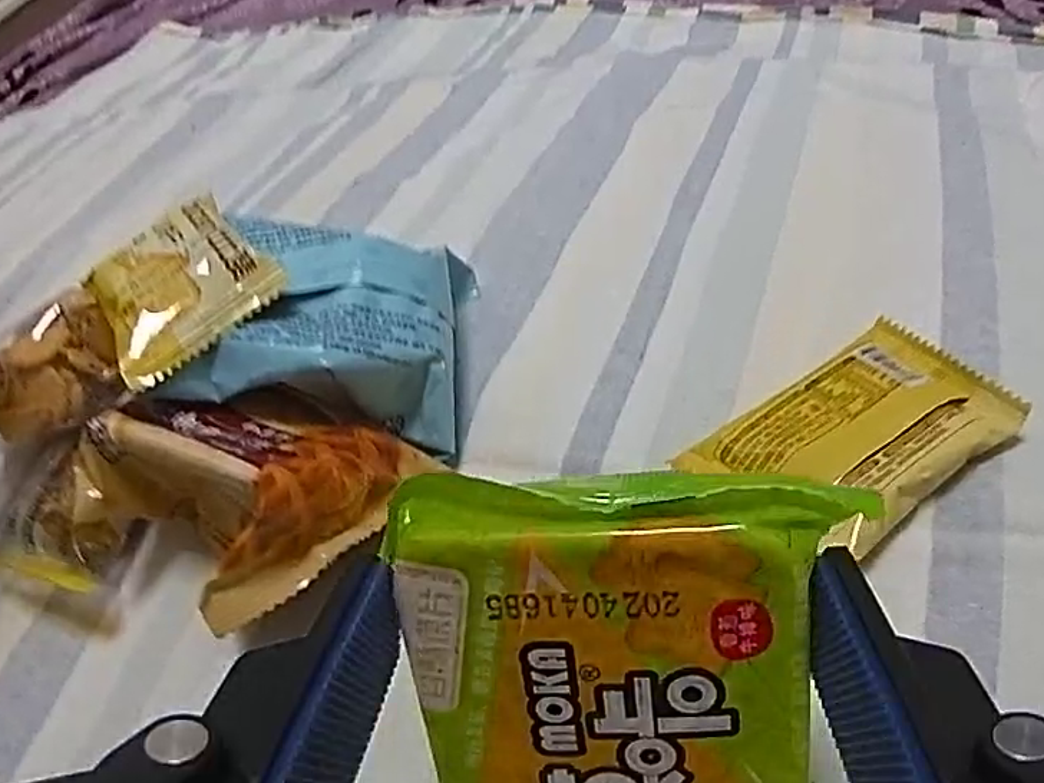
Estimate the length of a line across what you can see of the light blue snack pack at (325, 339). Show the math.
Real size ≈ 4.9 cm
Edges: (313, 397), (349, 233)
Apparent size = √((349 - 313)² + (397 - 233)²) = 168 px
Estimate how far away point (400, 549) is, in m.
0.11
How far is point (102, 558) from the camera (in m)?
0.22
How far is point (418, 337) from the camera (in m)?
0.24
